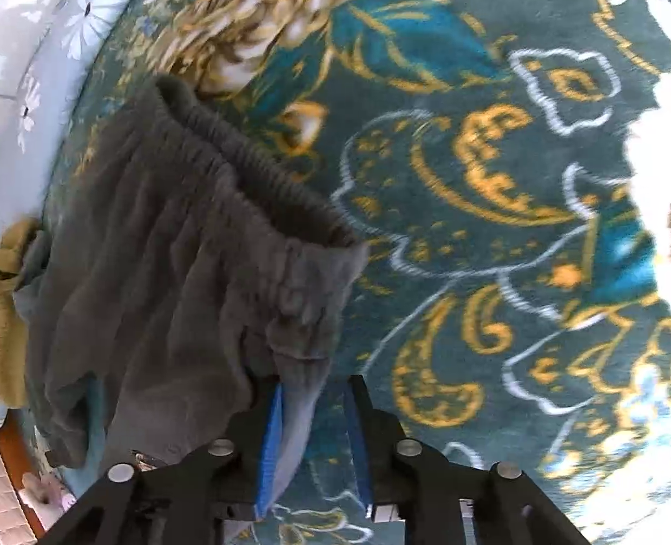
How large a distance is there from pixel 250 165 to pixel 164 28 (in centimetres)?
27.6

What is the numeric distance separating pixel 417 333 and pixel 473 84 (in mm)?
121

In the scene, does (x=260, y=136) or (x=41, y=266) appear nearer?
(x=260, y=136)

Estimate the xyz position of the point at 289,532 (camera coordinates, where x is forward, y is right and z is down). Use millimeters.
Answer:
(176, -28, 178)

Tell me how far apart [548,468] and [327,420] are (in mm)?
120

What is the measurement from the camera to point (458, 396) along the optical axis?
13.6 centimetres

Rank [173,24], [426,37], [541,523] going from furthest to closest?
[173,24], [426,37], [541,523]

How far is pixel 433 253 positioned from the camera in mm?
141

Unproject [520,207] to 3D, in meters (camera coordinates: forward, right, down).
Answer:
(0.124, 0.079, -0.029)

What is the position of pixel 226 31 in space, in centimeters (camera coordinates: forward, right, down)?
(20.7, -8.2, -19.8)

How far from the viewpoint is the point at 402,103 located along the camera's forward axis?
0.480 ft

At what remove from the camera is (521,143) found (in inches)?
4.83

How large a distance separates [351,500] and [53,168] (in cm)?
63.3

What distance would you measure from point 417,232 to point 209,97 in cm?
18.3

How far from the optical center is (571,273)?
0.377 feet

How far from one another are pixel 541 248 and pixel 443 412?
85 mm

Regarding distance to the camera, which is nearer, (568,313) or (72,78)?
(568,313)

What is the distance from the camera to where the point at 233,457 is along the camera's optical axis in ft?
0.219

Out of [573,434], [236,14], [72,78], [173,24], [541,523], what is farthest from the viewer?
[72,78]

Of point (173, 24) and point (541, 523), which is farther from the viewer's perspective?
point (173, 24)

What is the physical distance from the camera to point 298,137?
0.173 meters

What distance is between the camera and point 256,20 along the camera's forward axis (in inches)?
7.59

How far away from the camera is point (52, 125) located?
0.360 meters
